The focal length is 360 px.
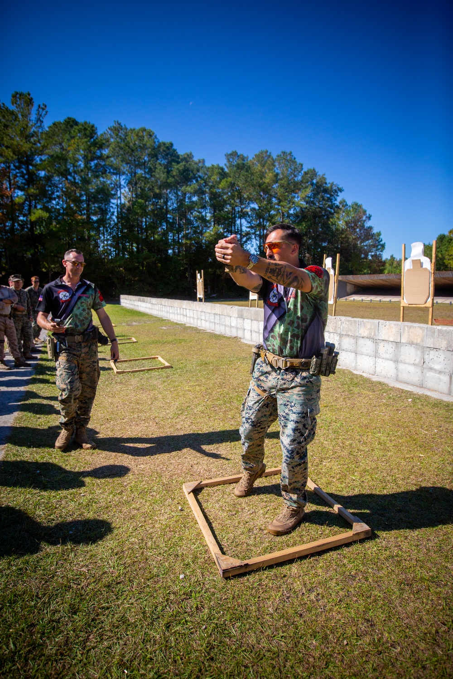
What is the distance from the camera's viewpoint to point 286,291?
8.55ft

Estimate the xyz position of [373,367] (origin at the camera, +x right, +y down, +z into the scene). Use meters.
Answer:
(2.90, 0.55, 7.12)

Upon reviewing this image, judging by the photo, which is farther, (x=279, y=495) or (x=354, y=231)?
(x=354, y=231)

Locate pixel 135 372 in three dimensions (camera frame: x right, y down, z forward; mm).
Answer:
(-1950, 715, 7758)

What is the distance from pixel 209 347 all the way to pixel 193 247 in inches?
1536

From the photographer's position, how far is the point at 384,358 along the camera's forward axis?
269 inches

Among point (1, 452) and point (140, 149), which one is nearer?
point (1, 452)

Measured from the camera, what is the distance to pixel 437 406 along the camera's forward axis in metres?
5.29

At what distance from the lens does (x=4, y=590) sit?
2154 mm

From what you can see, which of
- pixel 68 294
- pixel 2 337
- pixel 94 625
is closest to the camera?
pixel 94 625

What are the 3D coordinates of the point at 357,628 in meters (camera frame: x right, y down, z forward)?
(0.69, 1.53, 1.92)

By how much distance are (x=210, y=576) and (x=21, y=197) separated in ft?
133

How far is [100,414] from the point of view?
5297mm

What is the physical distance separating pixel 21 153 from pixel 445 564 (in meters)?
42.8

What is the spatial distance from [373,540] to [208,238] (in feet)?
150

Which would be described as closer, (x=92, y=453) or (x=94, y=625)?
(x=94, y=625)

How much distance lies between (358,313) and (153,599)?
15.7 meters

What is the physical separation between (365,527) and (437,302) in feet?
80.4

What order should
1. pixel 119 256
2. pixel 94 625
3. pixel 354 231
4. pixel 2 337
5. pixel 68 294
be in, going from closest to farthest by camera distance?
pixel 94 625
pixel 68 294
pixel 2 337
pixel 119 256
pixel 354 231

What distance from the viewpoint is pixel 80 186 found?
3903 centimetres

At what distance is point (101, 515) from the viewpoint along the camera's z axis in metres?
2.89

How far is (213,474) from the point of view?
357cm

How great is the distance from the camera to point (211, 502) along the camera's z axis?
3.05 metres
